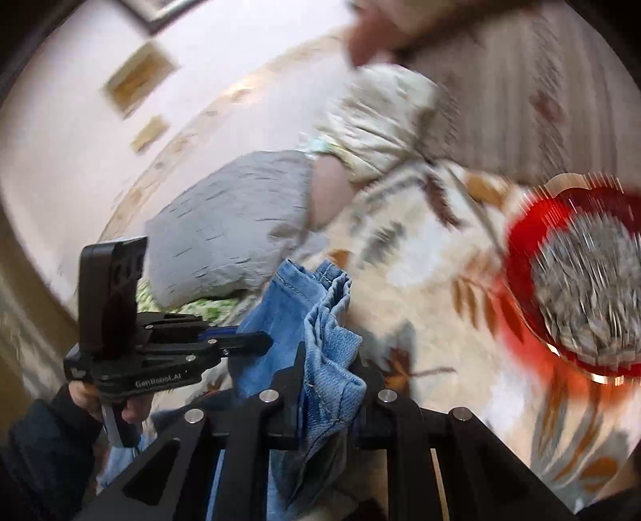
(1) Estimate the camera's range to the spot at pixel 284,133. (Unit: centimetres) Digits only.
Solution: 86.1
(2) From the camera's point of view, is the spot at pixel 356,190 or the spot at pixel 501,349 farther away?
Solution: spot at pixel 356,190
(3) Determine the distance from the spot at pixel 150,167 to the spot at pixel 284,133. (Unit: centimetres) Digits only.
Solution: 56.7
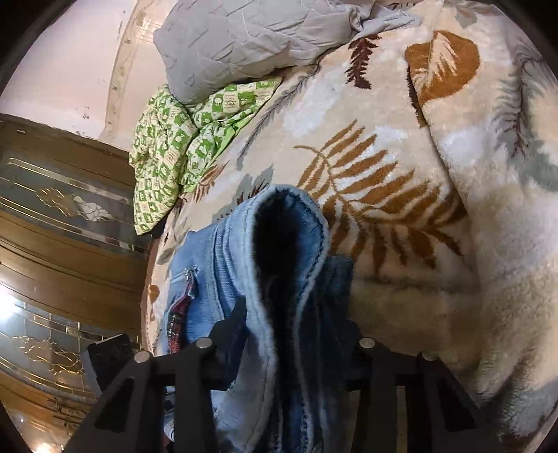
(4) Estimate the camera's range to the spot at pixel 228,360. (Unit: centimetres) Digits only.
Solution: 7.3
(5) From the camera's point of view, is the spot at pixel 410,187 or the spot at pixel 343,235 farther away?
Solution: spot at pixel 343,235
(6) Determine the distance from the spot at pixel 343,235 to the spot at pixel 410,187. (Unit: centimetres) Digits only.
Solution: 5.9
